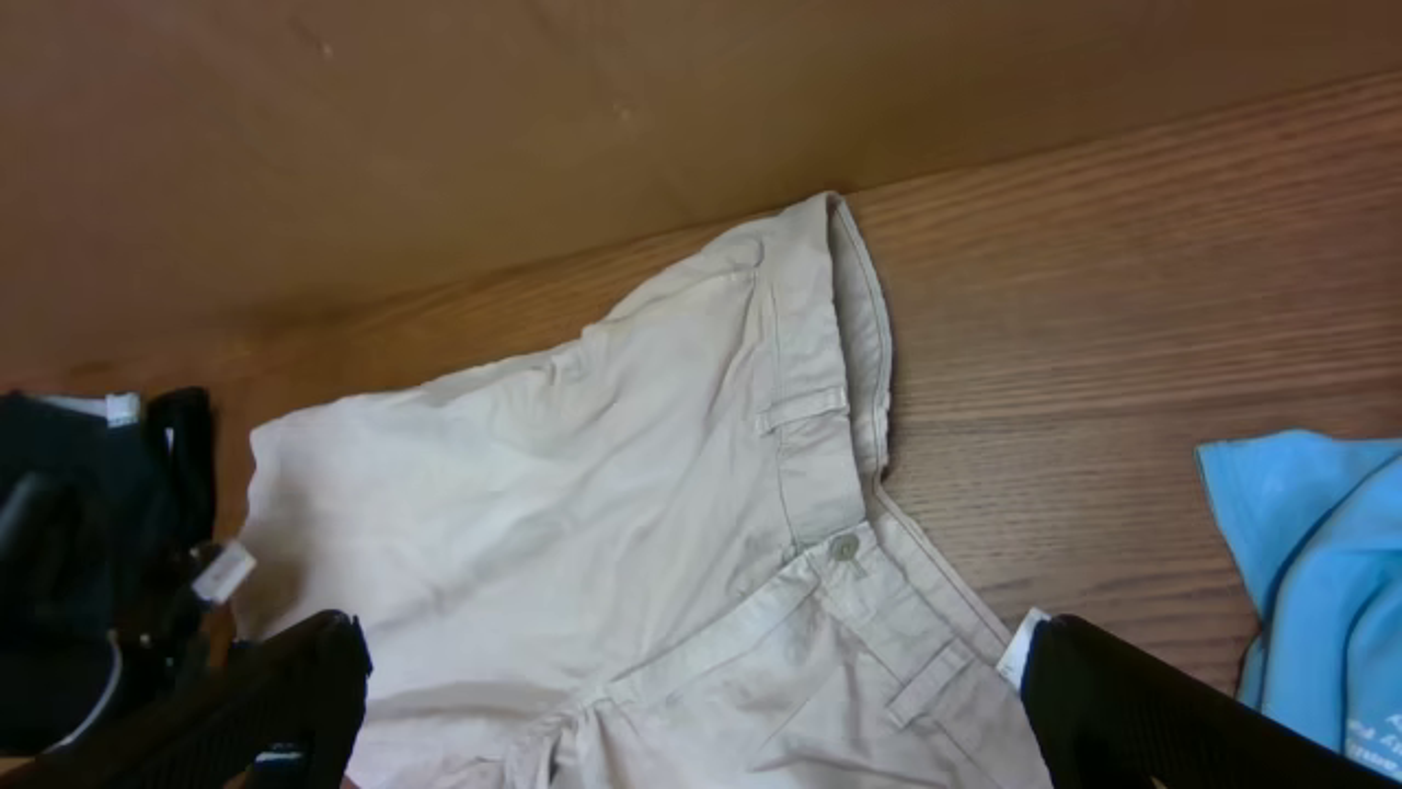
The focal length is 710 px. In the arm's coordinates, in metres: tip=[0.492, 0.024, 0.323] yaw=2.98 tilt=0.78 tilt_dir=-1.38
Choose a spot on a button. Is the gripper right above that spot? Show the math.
Button: at (844, 546)
Spot straight below the gripper: (887, 619)
Gap right in the image ≈ -0.021 m
Gap up in the image ≈ 0.039 m
Image right, in the arm's axes = (cos(yaw), sin(yaw)) = (cos(2.98), sin(2.98)) = (-0.987, 0.161)
Image up, in the arm's axes = (-sin(yaw), cos(yaw)) = (-0.161, -0.987)
Move = gap right × image right + gap up × image up = -0.021 × (-0.987, 0.161) + 0.039 × (-0.161, -0.987) = (0.014, -0.042) m
Goal = tip + move = (0.492, 0.024) + (0.014, -0.042) = (0.506, -0.018) m
Length of the move = √(0.014² + (-0.042)²) = 0.044 m
Lined up (within 0.02 m)? 0.044 ≥ 0.02, so no
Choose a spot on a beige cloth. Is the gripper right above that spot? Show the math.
Beige cloth: at (616, 546)
Spot straight below the gripper: (887, 619)
Gap right in the image ≈ -0.168 m
Gap up in the image ≈ 0.043 m
Image right, in the arm's axes = (cos(yaw), sin(yaw)) = (cos(2.98), sin(2.98)) = (-0.987, 0.161)
Image up, in the arm's axes = (-sin(yaw), cos(yaw)) = (-0.161, -0.987)
Move = gap right × image right + gap up × image up = -0.168 × (-0.987, 0.161) + 0.043 × (-0.161, -0.987) = (0.159, -0.069) m
Goal = tip + move = (0.492, 0.024) + (0.159, -0.069) = (0.651, -0.045) m
Length of the move = √(0.159² + (-0.069)²) = 0.173 m
Lined up (within 0.02 m)? 0.173 ≥ 0.02, so no
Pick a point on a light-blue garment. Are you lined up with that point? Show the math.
Light-blue garment: at (1302, 485)
Spot straight below the gripper: (887, 619)
Gap right in the image ≈ 0.200 m
Gap up in the image ≈ 0.063 m
Image right, in the arm's axes = (cos(yaw), sin(yaw)) = (cos(2.98), sin(2.98)) = (-0.987, 0.161)
Image up, in the arm's axes = (-sin(yaw), cos(yaw)) = (-0.161, -0.987)
Move = gap right × image right + gap up × image up = 0.200 × (-0.987, 0.161) + 0.063 × (-0.161, -0.987) = (-0.208, -0.030) m
Goal = tip + move = (0.492, 0.024) + (-0.208, -0.030) = (0.284, -0.006) m
Length of the move = √((-0.208)² + (-0.030)²) = 0.210 m
Lined up (within 0.02 m)? 0.210 ≥ 0.02, so no
